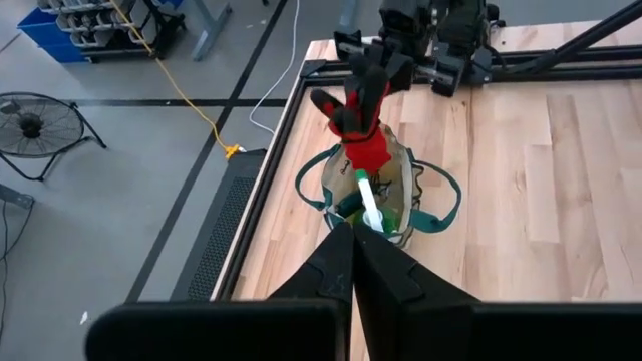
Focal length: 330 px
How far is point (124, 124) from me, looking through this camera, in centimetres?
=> The camera is separated from point (124, 124) by 239.3 centimetres.
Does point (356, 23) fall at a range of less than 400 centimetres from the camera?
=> Yes
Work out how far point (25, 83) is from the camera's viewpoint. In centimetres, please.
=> The distance from the camera to point (25, 83) is 310.7 centimetres.
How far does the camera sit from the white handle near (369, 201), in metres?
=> The z-distance from the camera to the white handle near (369, 201) is 0.431 metres.
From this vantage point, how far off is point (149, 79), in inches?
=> The estimated depth of point (149, 79) from the camera is 103.7 inches.
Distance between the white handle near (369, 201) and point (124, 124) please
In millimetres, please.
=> The segment joining the white handle near (369, 201) and point (124, 124) has a length of 2535 millimetres.
